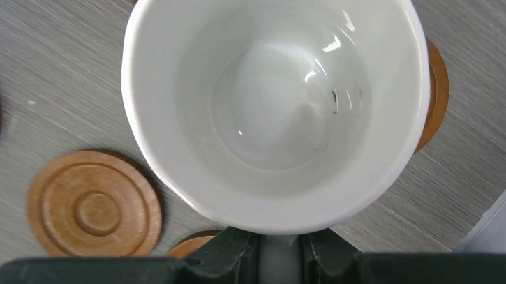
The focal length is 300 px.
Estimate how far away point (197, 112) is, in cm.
11.4
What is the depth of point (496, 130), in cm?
25.2
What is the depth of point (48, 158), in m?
0.248
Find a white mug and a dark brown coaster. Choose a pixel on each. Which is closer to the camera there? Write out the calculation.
White mug: at (276, 86), depth ≈ 12.7 cm
Dark brown coaster: at (93, 208), depth ≈ 24.9 cm
Compare the depths: 12.7 < 24.9
Closer: white mug
